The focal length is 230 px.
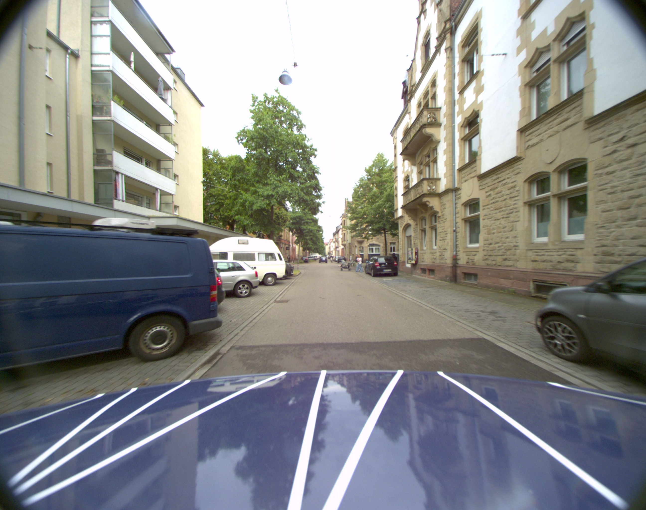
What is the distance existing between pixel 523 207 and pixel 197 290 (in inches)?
370

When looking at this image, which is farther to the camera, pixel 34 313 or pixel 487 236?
pixel 487 236

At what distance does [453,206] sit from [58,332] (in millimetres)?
12948

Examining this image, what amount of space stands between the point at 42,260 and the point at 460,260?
12549mm

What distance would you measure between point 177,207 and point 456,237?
71.2ft

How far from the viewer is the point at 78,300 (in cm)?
283

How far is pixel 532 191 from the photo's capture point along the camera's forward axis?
23.3ft

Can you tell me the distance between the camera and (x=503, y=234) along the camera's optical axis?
804 cm

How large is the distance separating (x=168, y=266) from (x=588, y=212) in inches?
354

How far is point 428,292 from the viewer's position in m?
9.07

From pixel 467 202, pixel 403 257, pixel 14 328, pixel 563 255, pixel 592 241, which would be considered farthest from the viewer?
pixel 403 257

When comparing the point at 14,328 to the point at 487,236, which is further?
the point at 487,236

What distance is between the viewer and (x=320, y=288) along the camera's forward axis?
11.2m

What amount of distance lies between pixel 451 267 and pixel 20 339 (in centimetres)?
1271

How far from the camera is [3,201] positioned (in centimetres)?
595

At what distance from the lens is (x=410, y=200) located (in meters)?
13.8

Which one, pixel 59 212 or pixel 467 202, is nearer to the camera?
pixel 59 212

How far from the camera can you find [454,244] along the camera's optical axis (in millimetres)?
10922

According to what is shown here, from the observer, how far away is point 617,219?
4910 millimetres

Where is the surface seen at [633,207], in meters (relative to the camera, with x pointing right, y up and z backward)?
(6.37, 1.03, -4.67)

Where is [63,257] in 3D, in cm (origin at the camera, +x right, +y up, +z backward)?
(-325, -1, -282)

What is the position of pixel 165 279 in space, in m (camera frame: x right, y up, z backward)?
(-2.40, -0.33, -3.44)

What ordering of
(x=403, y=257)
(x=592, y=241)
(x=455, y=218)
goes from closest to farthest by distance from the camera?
(x=592, y=241) → (x=455, y=218) → (x=403, y=257)
